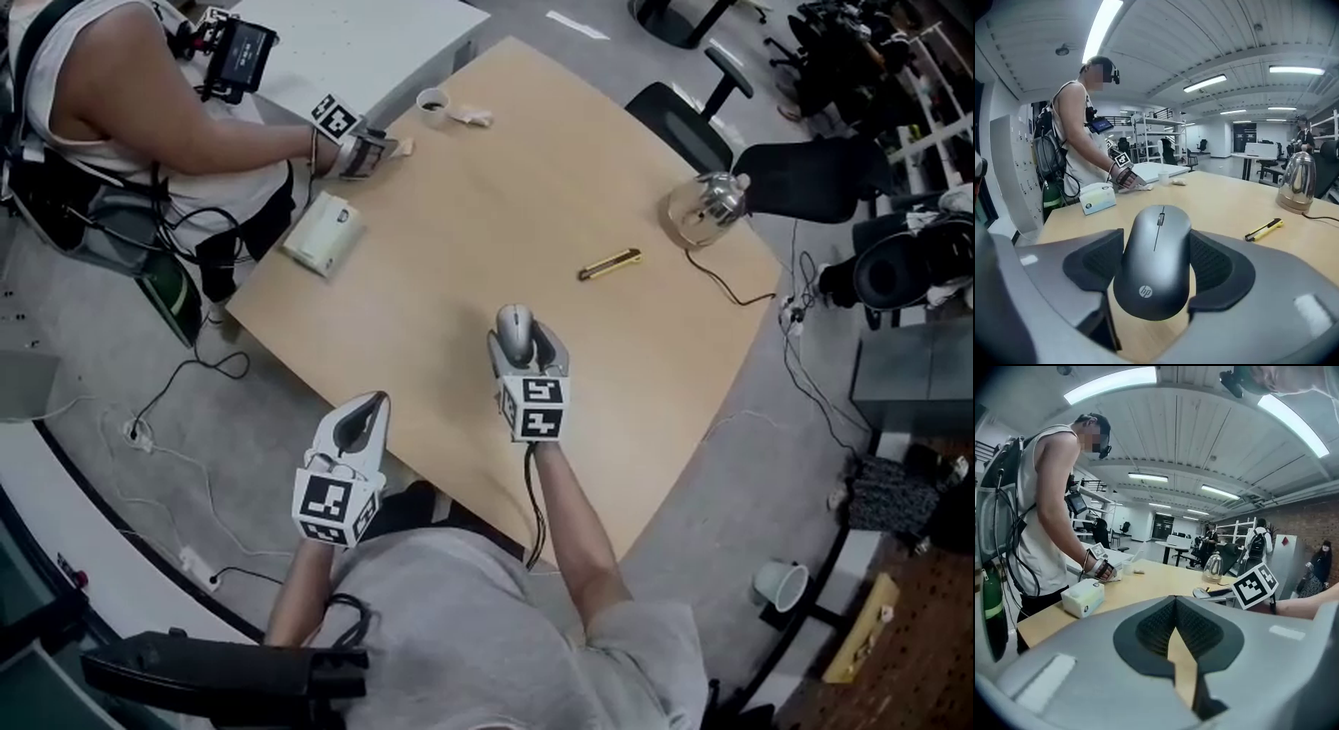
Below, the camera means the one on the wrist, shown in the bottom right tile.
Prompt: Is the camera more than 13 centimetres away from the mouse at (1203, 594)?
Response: yes

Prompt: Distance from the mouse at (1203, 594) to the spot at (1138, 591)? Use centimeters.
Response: 34 centimetres

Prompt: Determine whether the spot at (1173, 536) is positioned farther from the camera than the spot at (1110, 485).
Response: no

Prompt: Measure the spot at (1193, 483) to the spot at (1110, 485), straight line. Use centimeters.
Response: 329 centimetres

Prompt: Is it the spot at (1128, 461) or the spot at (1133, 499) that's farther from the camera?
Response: the spot at (1133, 499)

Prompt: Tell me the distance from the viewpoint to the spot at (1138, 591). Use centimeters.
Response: 53 centimetres

